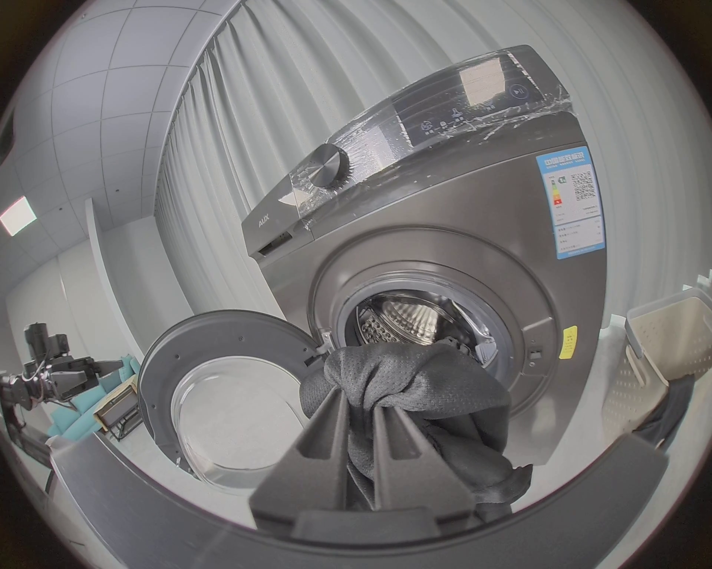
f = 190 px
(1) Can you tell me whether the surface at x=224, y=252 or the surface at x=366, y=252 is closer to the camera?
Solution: The surface at x=366, y=252.
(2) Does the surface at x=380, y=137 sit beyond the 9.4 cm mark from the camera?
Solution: Yes.
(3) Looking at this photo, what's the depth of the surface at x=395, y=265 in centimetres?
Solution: 27.1 cm.
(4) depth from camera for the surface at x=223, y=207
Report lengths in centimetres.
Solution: 125.0 cm.
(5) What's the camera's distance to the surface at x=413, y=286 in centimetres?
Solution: 26.1 cm.
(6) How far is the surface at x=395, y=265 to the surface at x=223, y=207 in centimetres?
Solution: 156.9 cm.
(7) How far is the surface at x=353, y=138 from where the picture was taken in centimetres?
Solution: 20.8 cm.
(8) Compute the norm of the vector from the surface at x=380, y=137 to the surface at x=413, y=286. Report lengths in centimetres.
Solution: 19.5 cm.
